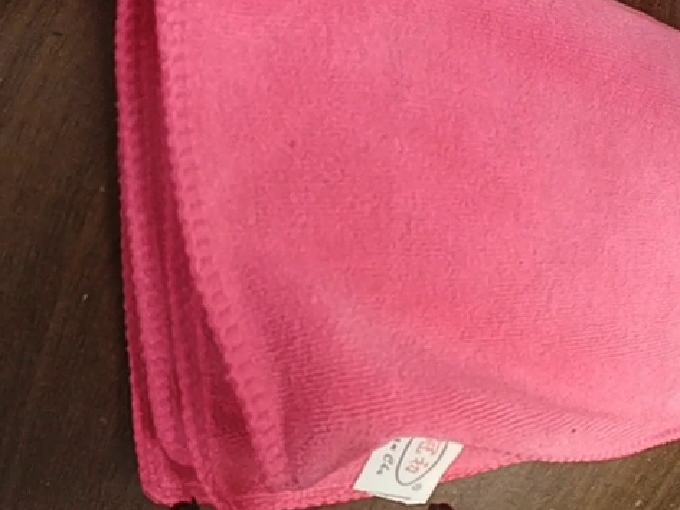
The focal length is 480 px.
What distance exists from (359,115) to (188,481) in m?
0.11

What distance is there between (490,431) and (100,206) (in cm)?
11.4

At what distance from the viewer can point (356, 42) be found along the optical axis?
10.9cm

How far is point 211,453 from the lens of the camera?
0.11 metres

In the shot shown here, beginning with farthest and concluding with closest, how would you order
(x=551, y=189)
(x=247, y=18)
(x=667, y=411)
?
(x=667, y=411), (x=551, y=189), (x=247, y=18)

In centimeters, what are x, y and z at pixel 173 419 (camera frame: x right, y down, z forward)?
(-4.1, 4.1, 11.1)

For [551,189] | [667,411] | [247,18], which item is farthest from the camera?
[667,411]

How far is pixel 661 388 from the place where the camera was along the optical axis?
143 millimetres

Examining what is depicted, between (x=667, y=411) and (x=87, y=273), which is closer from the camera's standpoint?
(x=87, y=273)

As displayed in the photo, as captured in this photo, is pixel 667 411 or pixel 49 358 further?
pixel 667 411

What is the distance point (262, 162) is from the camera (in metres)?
0.11

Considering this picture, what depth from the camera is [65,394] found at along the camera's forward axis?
111mm

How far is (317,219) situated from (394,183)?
2.0 cm

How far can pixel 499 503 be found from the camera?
0.15m

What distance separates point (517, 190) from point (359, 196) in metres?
0.04

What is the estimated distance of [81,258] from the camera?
108 mm

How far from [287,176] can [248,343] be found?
3.8 cm

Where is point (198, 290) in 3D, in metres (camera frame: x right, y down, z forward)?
(-0.030, 0.007, 0.101)

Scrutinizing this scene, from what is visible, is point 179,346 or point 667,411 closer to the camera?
point 179,346

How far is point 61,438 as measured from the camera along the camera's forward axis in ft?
0.37

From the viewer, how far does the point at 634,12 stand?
0.420 ft

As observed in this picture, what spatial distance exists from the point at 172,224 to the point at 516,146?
0.289 feet

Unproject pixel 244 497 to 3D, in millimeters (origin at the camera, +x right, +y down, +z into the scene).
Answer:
(-25, 65, 117)
